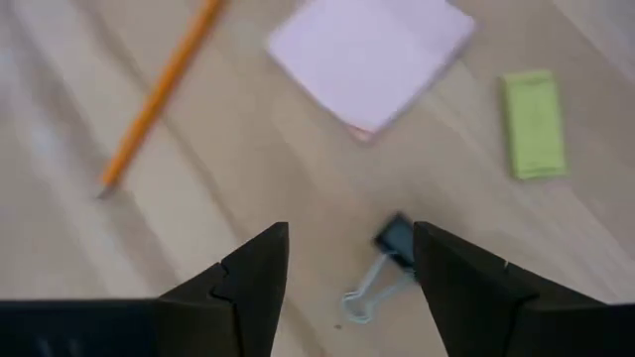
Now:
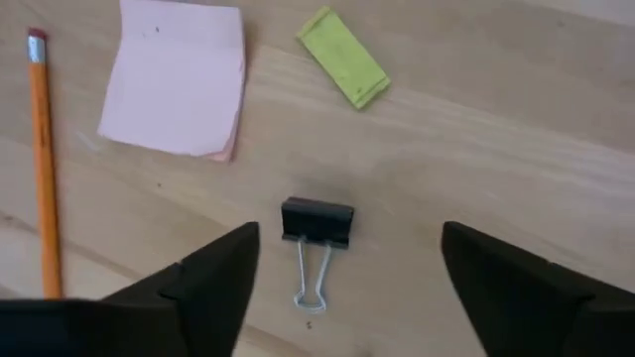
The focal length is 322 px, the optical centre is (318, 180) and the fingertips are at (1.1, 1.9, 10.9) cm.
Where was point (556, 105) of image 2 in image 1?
out of view
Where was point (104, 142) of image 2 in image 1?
[258, 50]
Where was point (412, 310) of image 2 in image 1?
out of view
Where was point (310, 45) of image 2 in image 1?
[513, 97]
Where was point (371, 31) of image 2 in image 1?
[576, 121]
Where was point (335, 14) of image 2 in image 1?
[553, 85]
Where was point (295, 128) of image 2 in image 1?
[444, 155]
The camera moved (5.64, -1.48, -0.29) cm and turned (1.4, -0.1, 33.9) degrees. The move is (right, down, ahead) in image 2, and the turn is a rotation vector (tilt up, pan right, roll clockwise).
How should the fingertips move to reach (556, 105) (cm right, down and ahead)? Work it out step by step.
In image 1: out of view, so can't triangulate
Depth ≈ 13.4 cm
Right of the camera = (x - centre x) × depth / focal length = (556 - 318) × 13.4 / 322 = 9.9 cm
Down from the camera = (y - centre y) × depth / focal length = (105 - 180) × 13.4 / 322 = -3.1 cm
From the fingertips = (right, down, depth) - fingertips = (9.9, -3.1, 13.4) - (1.1, 1.9, 10.9) = (8.8, -5.0, 2.5) cm
Would closing now pinch that exact spot? no
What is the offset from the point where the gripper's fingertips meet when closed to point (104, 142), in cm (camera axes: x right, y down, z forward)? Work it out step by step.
In image 1: (258, 50)
Lens distortion: small
Corrected for the turn = (258, 50) rotated by (-1.4, 0.1, -33.9) degrees = (199, 113)
Disparity in x = 199 - 104 = 95 px
Pixels from centre = 199 - 318 = -119 px
Depth = (focal length × move right - pixels from centre × move ahead) / disparity = (322 × 5.64 - (-119) × (-0.29)) / 95 = (1816.08 - 34.51) / 95 = 1781.57 / 95 = 18.8 cm
Right of the camera = (x - centre x) × depth / focal length = (104 - 318) × 18.8 / 322 = -12.5 cm
Down from the camera = (y - centre y) × depth / focal length = (142 - 180) × 18.8 / 322 = -2.2 cm
From the fingertips = (right, down, depth) - fingertips = (-12.5, -2.2, 18.8) - (1.1, 1.9, 10.9) = (-13.6, -4.1, 7.9) cm
Would closing now pinch that exact spot? no
